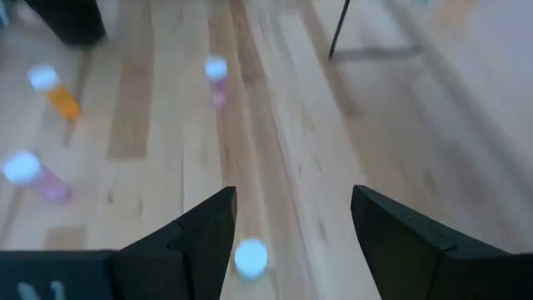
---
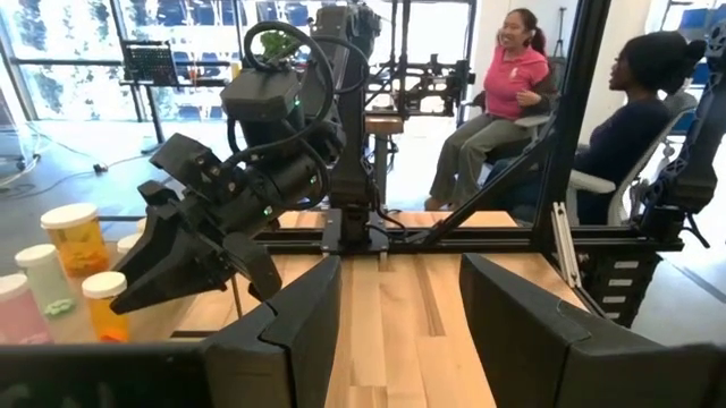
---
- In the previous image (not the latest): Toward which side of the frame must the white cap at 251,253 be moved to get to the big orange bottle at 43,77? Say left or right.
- left
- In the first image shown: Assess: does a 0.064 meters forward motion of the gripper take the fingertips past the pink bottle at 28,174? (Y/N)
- N
